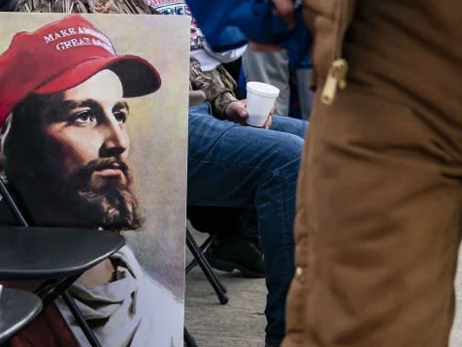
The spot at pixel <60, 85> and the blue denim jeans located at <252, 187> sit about 0.6 m from each other.
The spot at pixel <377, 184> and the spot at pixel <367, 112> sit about 0.1 m from each other.
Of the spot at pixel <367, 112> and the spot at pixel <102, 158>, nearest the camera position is the spot at pixel <367, 112>.
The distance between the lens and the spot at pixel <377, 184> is 2.0 m.
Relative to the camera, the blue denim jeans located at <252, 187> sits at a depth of 3.4 m.
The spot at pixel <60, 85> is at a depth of 3.1 m.
